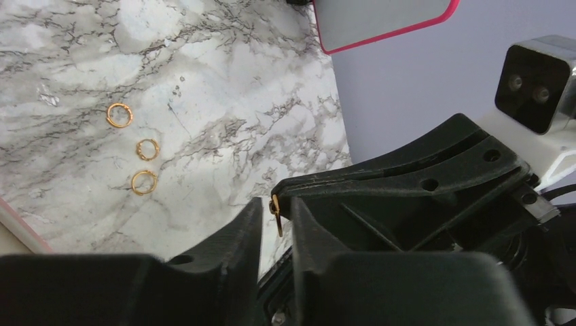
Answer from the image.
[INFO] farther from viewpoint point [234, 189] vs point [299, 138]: point [299, 138]
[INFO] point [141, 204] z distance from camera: 27.0 cm
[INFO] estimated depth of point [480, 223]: 15.8 cm
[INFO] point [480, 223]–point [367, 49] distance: 50.3 cm
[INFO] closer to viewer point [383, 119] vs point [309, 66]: point [309, 66]
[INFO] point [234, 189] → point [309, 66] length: 27.9 cm
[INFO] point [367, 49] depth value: 58.4 cm
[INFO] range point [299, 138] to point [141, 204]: 28.0 cm
